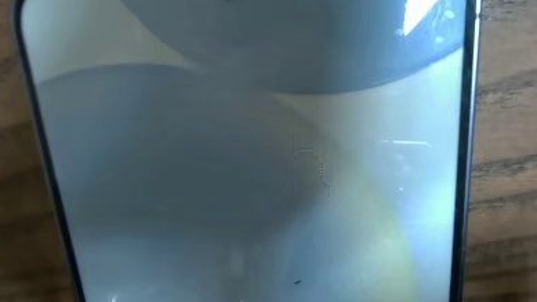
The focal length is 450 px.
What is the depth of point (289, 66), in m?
0.074
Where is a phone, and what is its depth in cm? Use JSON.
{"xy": [251, 77], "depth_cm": 7.5}
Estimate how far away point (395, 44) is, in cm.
7.1
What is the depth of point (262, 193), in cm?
8.1
